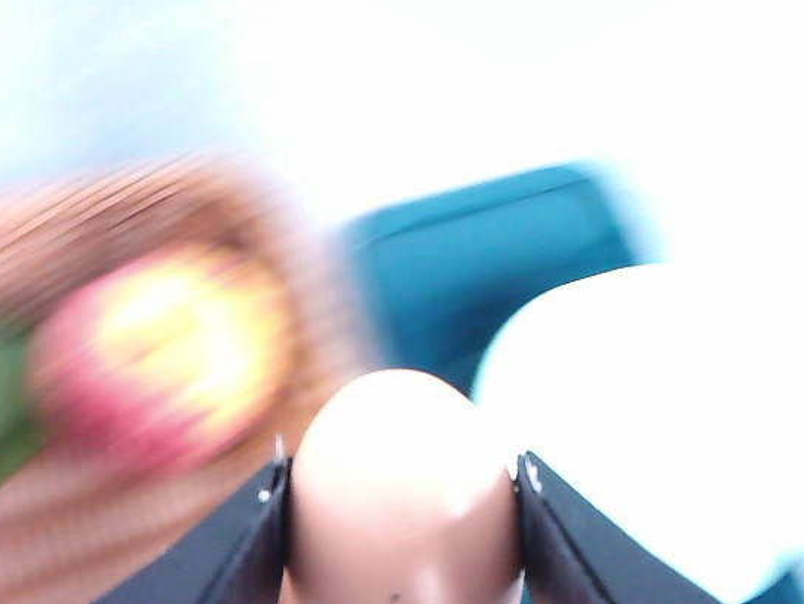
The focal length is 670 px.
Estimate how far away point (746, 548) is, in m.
0.28
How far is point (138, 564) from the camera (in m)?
0.26
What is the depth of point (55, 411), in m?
0.23
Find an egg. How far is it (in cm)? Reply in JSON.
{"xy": [404, 520], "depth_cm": 10.6}
